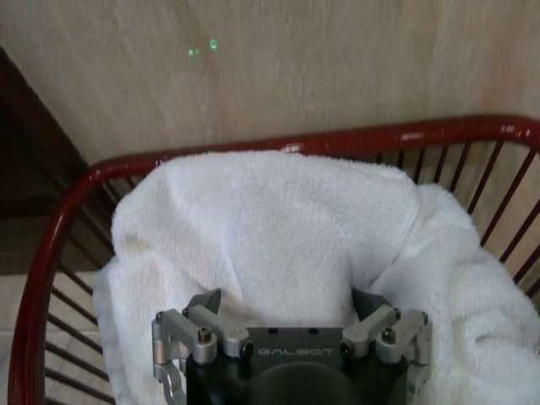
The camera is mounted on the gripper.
How far does the camera sit from point 110,287?
Answer:
21.2 cm.
How far does the camera sit from point 413,330?
Answer:
13.6 cm.
How far does the camera sit from point 168,339?
Answer:
14.2 cm.
How far does the camera sit from point 121,235?
Answer:
21.8 cm.
If I drew a straight line from point 168,339 to point 121,235, how long would it be?
Answer:
10.7 cm.
What distance is there between point 110,287 and point 413,330?
Answer:
21.3 cm.
